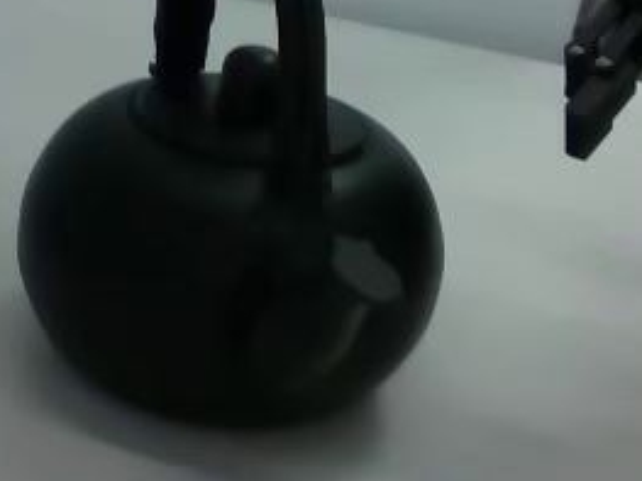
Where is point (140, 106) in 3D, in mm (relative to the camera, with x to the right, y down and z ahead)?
(-55, -41, 449)

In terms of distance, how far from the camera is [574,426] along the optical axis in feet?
1.65

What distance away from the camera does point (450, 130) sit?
742 millimetres

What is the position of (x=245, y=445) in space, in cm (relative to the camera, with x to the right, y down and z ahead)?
(-2.3, 6.2, 45.9)

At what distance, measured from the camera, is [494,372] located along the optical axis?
52.8cm

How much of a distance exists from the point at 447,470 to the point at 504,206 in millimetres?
218

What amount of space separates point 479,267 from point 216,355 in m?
0.20

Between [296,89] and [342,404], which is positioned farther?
[342,404]

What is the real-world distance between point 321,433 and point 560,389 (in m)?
0.10

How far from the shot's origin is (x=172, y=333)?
0.42 m

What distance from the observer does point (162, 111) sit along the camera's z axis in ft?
1.45

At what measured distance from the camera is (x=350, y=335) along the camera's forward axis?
42.8 cm

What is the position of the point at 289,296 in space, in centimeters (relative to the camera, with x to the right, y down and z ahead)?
(-0.9, 1.6, 41.5)

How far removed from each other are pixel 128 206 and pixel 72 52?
355mm

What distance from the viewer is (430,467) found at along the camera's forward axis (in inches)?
18.36

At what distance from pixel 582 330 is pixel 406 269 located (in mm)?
151

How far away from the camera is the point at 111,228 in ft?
1.40

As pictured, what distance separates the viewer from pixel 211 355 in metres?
0.43

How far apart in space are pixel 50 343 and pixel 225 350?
0.09 m
